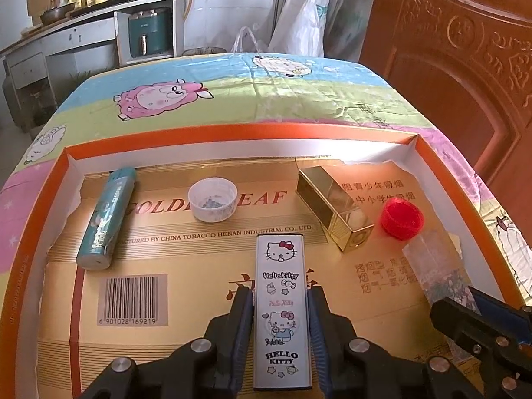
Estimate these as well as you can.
toward the orange-rimmed tray at (241, 131), the camera-relative depth direction for the Hello Kitty box at (282, 309): farther
The side of the image the gold box at (334, 207) must move toward to reach the orange-rimmed tray at (241, 131) is the left.
Relative to the white cap at (212, 199), the teal tube is on the left in the image.
The vertical direction in the picture that takes the teal tube to the orange-rimmed tray at (241, 131) is up.
